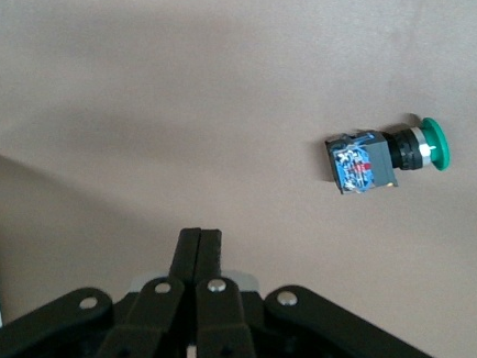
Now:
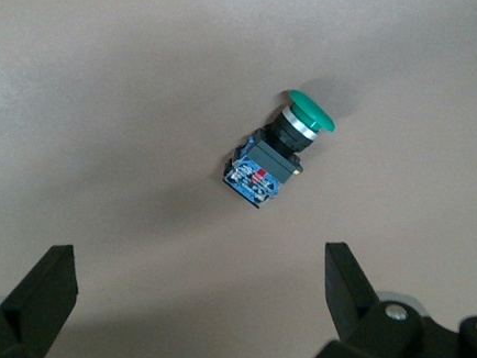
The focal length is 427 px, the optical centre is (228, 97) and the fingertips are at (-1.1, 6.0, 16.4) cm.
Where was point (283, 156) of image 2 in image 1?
[392, 164]
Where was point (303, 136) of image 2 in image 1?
[421, 159]
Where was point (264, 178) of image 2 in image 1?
[365, 172]
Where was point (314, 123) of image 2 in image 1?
[439, 154]
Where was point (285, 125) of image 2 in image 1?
[411, 141]
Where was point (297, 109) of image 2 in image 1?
[430, 134]
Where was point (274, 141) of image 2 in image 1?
[393, 148]
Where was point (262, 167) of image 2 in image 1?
[370, 162]
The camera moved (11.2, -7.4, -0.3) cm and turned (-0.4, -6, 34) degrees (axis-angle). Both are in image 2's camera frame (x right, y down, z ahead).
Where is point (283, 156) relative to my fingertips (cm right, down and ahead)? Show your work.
Same point in image 1: (392, 164)
Lens distortion: small
With the camera's turn undone = (392, 164) rotated by (0.4, 6, -34) degrees = (452, 43)
Parallax in x = 452 - 283 = 169 px
Pixels from centre = 452 - 228 = 224 px
Depth = (focal length * move right - pixels from centre * move ahead) / parallax = (427 * 11.2 - 224 * (-0.3)) / 169 = (4782.4 - (-67.2)) / 169 = 4849.6 / 169 = 28.7 cm
Right of the camera = (x - centre x) * depth / focal length = (283 - 228) * 28.7 / 427 = 3.7 cm
Down from the camera = (y - centre y) * depth / focal length = (156 - 97) * 28.7 / 427 = 4.0 cm
Offset = (right, down, depth) - fingertips = (3.7, 4.0, 28.7) - (-1.1, 6.0, 16.4) = (4.8, -2.0, 12.3) cm
If I closed now, would that point be between the fingertips? no
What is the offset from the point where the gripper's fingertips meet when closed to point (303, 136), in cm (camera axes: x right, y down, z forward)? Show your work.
Same point in image 1: (421, 159)
Lens distortion: small
With the camera's turn undone = (421, 159) rotated by (0.4, 6, -34) degrees = (476, 21)
Parallax in x = 476 - 303 = 173 px
Pixels from centre = 476 - 228 = 248 px
Depth = (focal length * move right - pixels from centre * move ahead) / parallax = (427 * 11.2 - 248 * (-0.3)) / 173 = (4782.4 - (-74.4)) / 173 = 4856.8 / 173 = 28.1 cm
Right of the camera = (x - centre x) * depth / focal length = (303 - 228) * 28.1 / 427 = 4.9 cm
Down from the camera = (y - centre y) * depth / focal length = (136 - 97) * 28.1 / 427 = 2.6 cm
Offset = (right, down, depth) - fingertips = (4.9, 2.6, 28.1) - (-1.1, 6.0, 16.4) = (6.0, -3.4, 11.7) cm
If I closed now, would that point be between the fingertips? no
